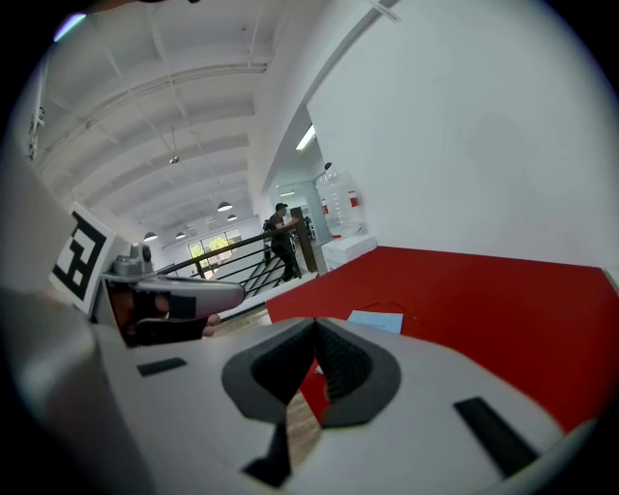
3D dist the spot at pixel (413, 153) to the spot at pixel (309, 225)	4739 mm.
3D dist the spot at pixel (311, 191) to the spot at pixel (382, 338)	5416 mm.
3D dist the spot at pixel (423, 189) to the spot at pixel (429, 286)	459 mm.
